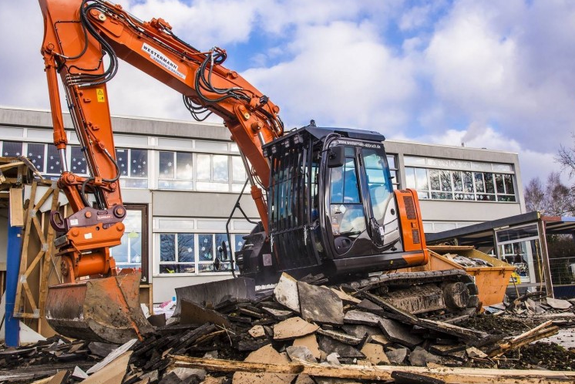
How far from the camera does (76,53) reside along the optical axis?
307 inches

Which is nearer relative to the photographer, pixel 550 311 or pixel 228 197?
pixel 550 311

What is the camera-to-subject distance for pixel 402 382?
14.4 ft

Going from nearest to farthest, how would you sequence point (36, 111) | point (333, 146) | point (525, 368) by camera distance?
point (525, 368) < point (333, 146) < point (36, 111)

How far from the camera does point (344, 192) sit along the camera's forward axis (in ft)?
26.6

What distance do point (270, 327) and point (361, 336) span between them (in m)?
1.09

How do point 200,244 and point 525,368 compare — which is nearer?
point 525,368

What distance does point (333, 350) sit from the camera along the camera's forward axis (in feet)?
19.2

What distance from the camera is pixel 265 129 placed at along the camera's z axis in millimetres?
9758

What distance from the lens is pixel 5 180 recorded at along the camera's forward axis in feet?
38.3

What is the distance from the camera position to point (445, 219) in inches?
1166

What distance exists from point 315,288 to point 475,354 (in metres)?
2.03

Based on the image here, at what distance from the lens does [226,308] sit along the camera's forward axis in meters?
6.63

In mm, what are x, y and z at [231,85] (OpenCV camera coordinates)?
(-1022, -1939, 9626)

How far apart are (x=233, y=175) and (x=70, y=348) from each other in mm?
15859

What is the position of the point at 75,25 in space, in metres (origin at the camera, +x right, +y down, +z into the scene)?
(-3.15, -2.48, 7.85)

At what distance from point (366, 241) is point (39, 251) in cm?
790

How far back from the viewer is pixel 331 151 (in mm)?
7955

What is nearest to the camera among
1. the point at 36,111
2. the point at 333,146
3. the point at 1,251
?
the point at 333,146

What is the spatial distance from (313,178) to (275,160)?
1.12 metres

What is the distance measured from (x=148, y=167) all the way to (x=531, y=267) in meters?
18.7

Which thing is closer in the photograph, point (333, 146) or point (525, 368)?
point (525, 368)

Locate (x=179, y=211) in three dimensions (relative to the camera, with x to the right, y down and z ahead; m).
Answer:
(-4.55, 0.83, 22.23)
